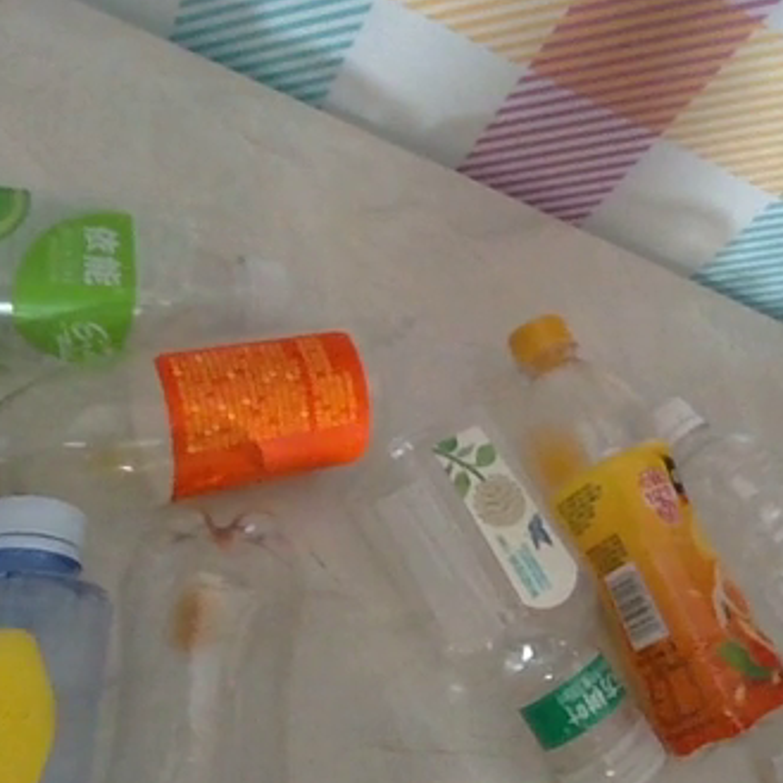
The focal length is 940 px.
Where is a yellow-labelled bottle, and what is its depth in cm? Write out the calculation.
Position in the image: (708, 674)
Edges: (531, 321), (738, 734)
Size in pixels = √((738 − 531)² + (734 − 321)²) = 462 px
True size ≈ 20.1 cm
Depth = focal length × true size ÷ size in pixels = 940 × 20.1 ÷ 462 = 40.9 cm
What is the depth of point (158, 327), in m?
0.352
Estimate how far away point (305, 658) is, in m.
0.357
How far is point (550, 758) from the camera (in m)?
0.361
